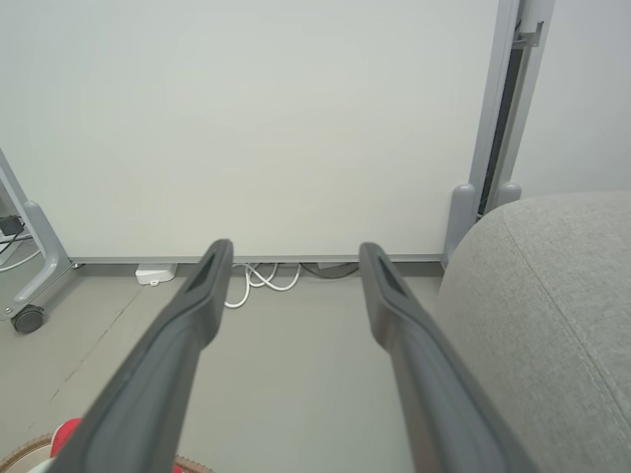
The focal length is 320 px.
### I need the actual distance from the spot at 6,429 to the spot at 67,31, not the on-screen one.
roughly 707 mm

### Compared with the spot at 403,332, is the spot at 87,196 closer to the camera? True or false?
False

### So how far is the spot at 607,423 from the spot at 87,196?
approx 883 mm

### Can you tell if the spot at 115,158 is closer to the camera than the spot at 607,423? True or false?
False

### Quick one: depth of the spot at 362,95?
It's roughly 551 mm from the lens.

